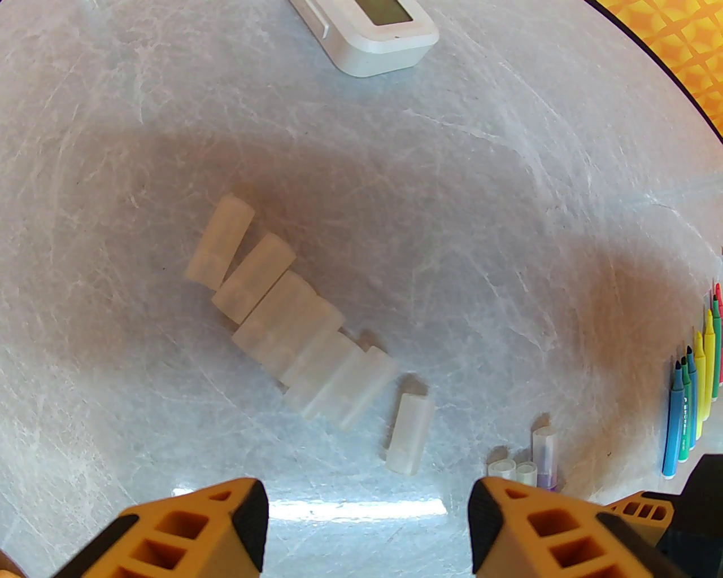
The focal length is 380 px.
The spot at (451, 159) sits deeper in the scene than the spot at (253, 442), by 2.7 centimeters.
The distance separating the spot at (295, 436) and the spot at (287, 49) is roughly 18.6 centimeters.
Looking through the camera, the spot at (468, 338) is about 17.8 centimeters away.
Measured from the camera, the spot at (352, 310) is 16.3 centimeters away.
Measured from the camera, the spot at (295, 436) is 15.6 centimeters away.
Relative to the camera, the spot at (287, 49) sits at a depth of 15.6 centimeters.
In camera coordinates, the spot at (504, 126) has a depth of 18.8 centimeters.
